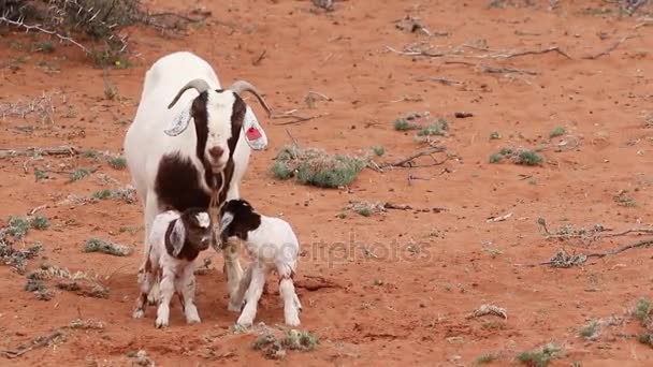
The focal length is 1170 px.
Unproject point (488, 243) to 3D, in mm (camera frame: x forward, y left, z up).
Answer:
(8875, -1226, -452)

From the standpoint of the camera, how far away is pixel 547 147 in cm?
1174

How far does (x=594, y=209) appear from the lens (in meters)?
9.82

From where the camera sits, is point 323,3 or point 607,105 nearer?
point 607,105

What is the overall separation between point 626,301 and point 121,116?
701 cm

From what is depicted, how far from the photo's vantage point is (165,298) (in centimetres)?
704

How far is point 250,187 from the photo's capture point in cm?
1062

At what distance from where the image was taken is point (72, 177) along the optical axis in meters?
10.6

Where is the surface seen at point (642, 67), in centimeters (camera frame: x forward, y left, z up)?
(1461, -395, 145)

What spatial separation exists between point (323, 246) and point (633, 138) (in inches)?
177

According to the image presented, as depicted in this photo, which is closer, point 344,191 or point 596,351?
point 596,351

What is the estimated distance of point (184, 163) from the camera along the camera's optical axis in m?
7.25

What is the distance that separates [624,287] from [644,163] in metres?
3.78

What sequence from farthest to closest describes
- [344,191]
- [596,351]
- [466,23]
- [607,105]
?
[466,23] > [607,105] > [344,191] > [596,351]

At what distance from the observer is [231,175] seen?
740cm

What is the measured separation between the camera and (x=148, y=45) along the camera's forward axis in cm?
1545

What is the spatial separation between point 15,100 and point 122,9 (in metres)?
2.54

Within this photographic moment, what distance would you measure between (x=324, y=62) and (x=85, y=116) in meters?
3.73

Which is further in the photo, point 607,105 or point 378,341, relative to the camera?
point 607,105

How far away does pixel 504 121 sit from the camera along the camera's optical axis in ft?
41.8

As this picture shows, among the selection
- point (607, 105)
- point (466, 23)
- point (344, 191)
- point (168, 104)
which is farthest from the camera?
point (466, 23)

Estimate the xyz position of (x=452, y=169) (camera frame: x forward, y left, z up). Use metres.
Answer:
(11.24, -1.21, 0.14)

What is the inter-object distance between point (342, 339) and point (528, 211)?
11.7 ft
